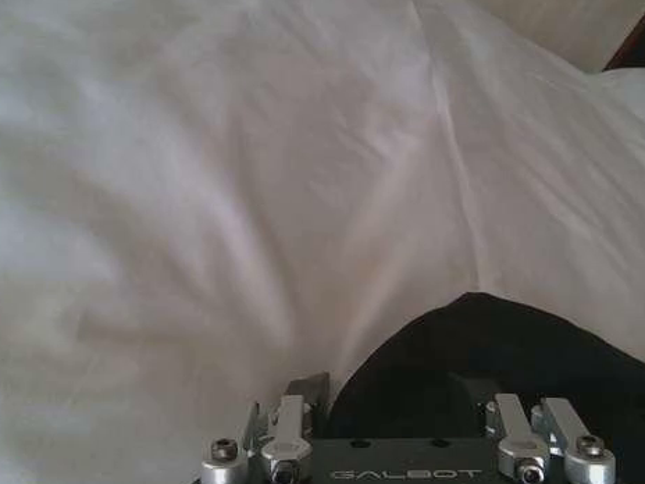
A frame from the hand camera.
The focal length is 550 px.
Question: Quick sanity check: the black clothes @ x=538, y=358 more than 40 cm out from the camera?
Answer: No.

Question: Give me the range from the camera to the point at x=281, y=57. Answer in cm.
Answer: 42.8

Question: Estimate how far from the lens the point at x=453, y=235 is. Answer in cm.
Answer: 31.8

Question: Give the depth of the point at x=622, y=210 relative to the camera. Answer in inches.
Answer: 20.5

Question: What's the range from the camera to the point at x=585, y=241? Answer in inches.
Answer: 16.6

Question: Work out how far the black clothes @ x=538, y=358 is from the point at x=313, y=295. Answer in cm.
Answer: 10.2

